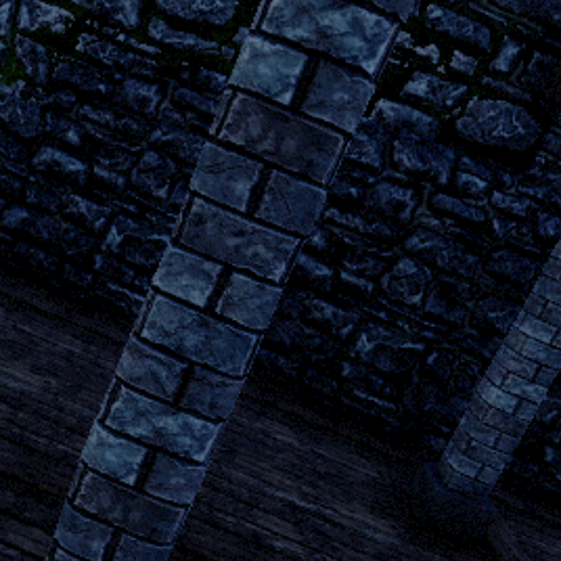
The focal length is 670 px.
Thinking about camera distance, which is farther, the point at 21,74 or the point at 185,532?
the point at 21,74

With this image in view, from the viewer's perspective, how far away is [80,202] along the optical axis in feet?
24.5

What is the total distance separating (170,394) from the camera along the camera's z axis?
1984 mm

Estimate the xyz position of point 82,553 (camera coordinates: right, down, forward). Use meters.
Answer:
(-0.65, 0.89, 2.07)

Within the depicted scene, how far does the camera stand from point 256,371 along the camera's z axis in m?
7.49

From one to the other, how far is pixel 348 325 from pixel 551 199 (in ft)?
8.23

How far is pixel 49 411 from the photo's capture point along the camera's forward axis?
4.70 m

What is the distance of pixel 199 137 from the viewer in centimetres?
740

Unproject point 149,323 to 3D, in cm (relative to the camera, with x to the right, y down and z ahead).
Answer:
(-40, 13, 196)

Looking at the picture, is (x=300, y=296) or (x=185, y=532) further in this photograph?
(x=300, y=296)

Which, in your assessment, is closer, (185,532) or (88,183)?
(185,532)

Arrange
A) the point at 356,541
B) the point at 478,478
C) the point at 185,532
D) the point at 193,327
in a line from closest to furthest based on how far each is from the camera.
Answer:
the point at 193,327
the point at 185,532
the point at 356,541
the point at 478,478

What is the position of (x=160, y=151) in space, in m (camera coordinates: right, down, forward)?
(-1.37, -1.41, 7.47)

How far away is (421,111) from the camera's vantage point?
7601mm

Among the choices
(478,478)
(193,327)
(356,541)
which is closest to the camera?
(193,327)

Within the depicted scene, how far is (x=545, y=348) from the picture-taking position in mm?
5364

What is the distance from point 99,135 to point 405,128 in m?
3.38

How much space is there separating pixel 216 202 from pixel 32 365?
402 cm

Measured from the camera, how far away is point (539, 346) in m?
5.36

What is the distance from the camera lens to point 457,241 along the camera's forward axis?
7.36 m

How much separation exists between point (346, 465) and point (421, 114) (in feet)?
12.7

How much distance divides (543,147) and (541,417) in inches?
114

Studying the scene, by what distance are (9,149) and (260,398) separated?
13.3 feet
